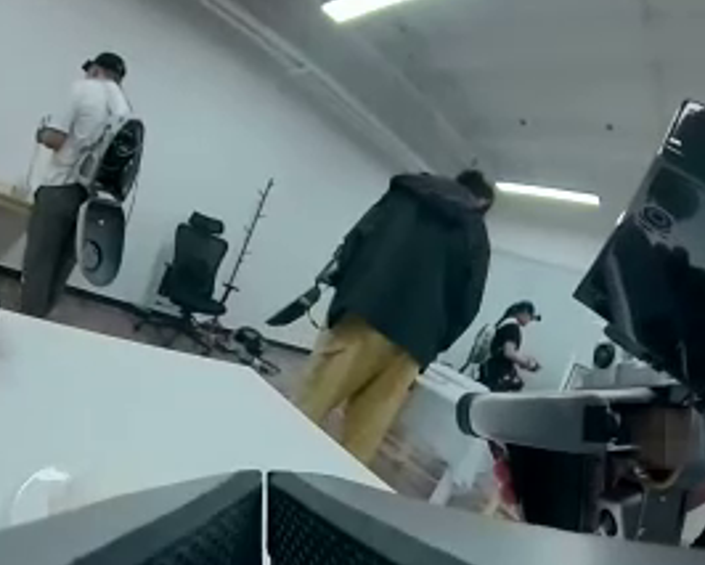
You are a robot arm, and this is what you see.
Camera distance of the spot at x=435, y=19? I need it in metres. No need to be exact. about 3.4 metres
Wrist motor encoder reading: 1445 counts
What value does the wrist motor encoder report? 1445 counts
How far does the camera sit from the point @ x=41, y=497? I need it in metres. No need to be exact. about 0.2 metres
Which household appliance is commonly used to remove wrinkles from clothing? An iron
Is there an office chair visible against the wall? Yes, a dark office chair stands near the wall.
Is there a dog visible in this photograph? No, there is no dog visible in the photograph.
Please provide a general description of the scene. The photograph shows a tilted view of a bright indoor workspace with pale walls and ceiling lights. Three people are standing in the room, and a black office chair is near the wall. A white tabletop fills the lower left, and dark equipment occupies the right side.
